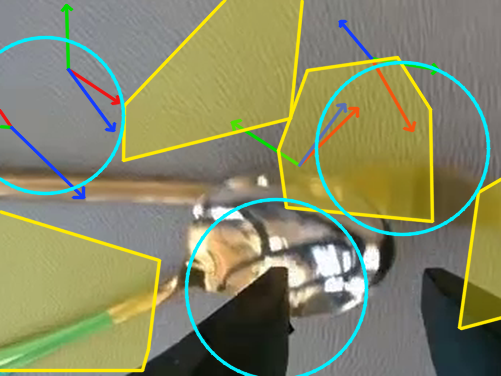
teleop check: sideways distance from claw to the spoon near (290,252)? 2 centimeters to the left
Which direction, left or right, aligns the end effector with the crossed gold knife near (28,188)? left
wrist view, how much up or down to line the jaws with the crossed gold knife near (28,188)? 1 centimeter up
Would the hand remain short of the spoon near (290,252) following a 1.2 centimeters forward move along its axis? yes
